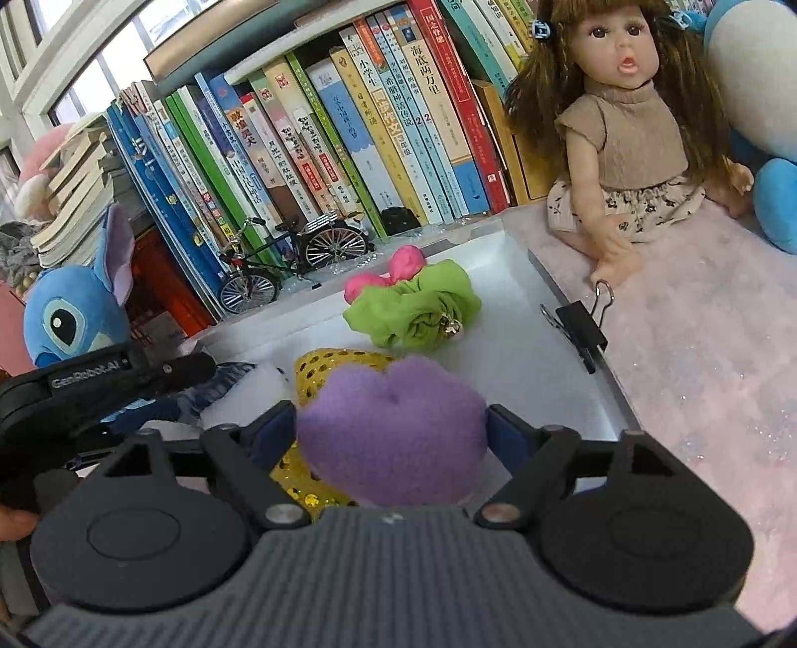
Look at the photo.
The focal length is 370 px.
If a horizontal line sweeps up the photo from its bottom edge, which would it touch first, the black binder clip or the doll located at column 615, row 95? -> The black binder clip.
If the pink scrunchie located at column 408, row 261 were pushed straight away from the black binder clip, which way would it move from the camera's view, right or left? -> Left.
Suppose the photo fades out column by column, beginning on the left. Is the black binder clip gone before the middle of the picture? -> No.
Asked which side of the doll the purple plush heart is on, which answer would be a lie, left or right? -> Right.
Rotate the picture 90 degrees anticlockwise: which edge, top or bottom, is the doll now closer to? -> Top.
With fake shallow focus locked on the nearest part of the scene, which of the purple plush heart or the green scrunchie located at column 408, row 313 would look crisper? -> The purple plush heart.
